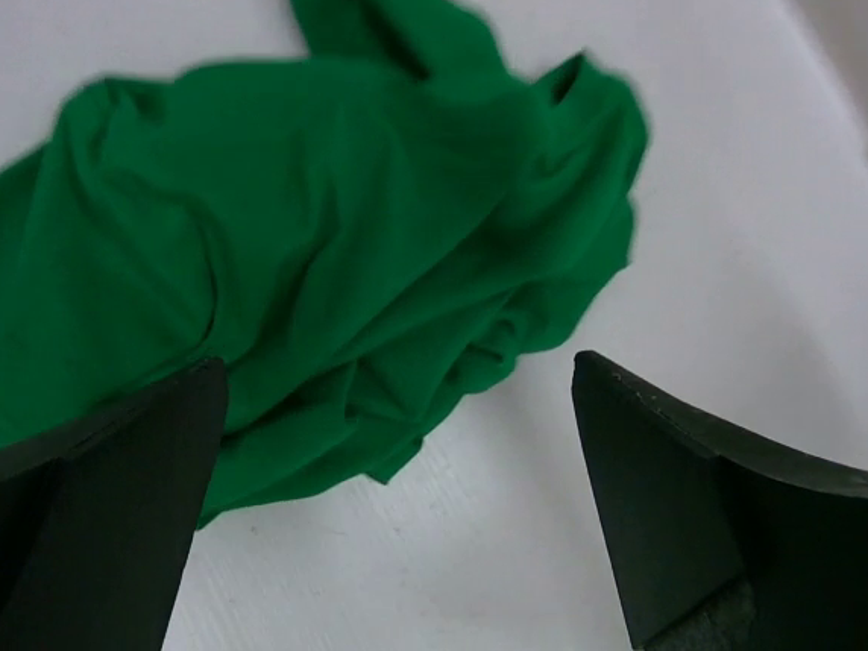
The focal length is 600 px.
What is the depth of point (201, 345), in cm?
26.6
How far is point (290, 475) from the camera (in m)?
0.273
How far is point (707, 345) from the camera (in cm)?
39.2
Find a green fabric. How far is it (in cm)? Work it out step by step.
Location: (367, 219)
Edge pixels: (142, 81), (422, 434)
Size in pixels = sqrt((422 - 142)^2 + (434 - 81)^2) = 451 px
Actual size ≈ 21.6 cm
Depth = focal length * actual size / size in pixels = 600 * 21.6 / 451 = 28.7 cm
